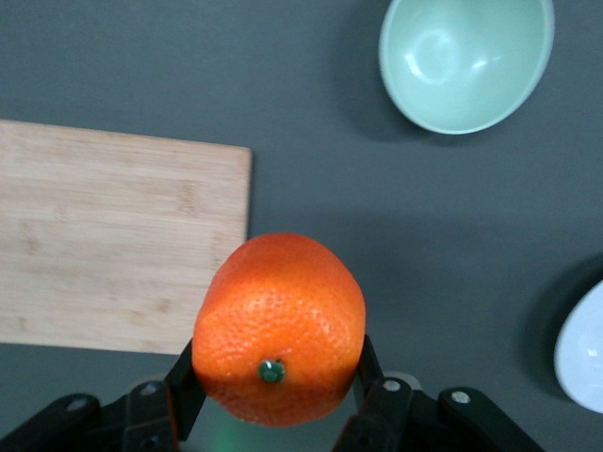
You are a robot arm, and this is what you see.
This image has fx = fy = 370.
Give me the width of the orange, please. 57 mm.
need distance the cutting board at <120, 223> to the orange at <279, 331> 307 mm.
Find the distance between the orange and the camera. 114 mm.
